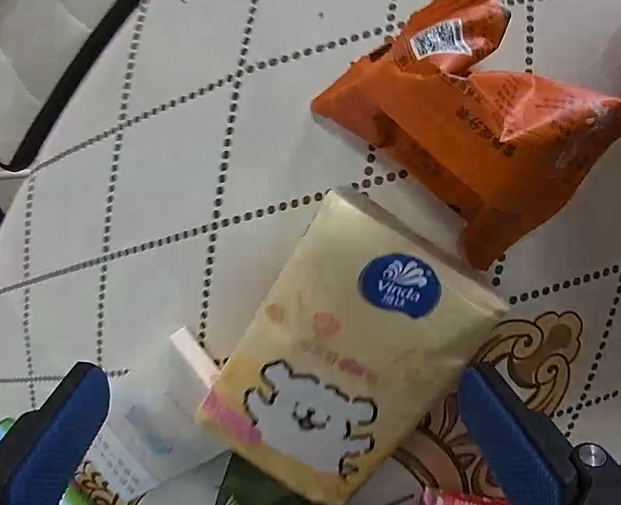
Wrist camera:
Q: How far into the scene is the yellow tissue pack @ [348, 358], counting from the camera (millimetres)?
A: approximately 115mm
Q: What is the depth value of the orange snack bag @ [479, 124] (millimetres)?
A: approximately 97mm
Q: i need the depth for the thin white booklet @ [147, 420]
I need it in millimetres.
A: approximately 174mm
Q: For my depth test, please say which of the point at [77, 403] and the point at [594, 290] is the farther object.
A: the point at [594, 290]
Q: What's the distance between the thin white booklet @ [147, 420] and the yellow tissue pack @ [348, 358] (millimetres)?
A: approximately 114mm
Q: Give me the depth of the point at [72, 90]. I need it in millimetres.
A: approximately 536mm
